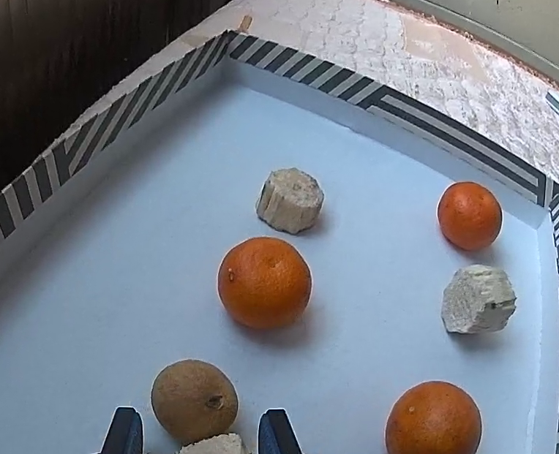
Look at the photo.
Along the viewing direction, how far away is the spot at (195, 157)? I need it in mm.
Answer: That's 218 mm.
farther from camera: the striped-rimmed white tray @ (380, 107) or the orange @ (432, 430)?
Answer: The striped-rimmed white tray is deeper.
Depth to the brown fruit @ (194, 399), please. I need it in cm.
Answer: It's 11.4 cm away.
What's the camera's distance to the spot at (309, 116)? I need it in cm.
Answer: Maybe 26.8 cm.
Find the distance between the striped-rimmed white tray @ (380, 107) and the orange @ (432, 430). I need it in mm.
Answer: 187 mm or so.
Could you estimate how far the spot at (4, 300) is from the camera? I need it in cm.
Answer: Roughly 14.1 cm from the viewpoint.
